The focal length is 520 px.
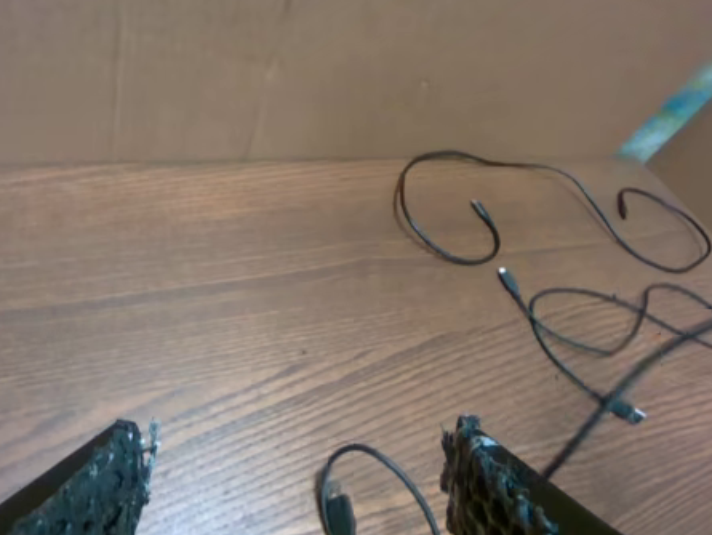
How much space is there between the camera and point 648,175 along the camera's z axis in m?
0.937

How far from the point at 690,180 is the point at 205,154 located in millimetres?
798

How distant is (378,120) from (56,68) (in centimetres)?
35.0

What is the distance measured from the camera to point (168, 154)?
53.0 centimetres

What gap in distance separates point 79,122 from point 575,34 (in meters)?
0.574

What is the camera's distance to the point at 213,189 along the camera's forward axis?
0.537 metres

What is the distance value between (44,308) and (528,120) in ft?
2.138

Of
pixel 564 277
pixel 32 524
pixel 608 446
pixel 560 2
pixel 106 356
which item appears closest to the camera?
pixel 32 524

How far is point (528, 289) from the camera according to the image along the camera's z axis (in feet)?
2.045

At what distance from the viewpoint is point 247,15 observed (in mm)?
453

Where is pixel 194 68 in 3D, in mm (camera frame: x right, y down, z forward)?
(-150, -185, 468)

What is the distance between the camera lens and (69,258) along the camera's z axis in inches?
16.65

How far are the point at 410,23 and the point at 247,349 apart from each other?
365mm

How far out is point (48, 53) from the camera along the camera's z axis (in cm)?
40.1

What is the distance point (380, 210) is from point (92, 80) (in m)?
0.331

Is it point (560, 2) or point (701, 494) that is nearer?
point (701, 494)

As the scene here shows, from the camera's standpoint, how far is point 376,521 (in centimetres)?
38.8

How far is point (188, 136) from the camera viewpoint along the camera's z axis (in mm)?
525

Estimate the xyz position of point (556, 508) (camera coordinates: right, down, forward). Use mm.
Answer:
(25, 30, 67)

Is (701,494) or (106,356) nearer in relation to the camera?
(106,356)

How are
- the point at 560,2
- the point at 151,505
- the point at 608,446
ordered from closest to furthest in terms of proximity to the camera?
the point at 151,505 → the point at 608,446 → the point at 560,2

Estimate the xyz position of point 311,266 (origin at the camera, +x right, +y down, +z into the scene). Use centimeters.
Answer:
(-4.6, -0.1, 52.1)

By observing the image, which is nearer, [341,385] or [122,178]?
[341,385]
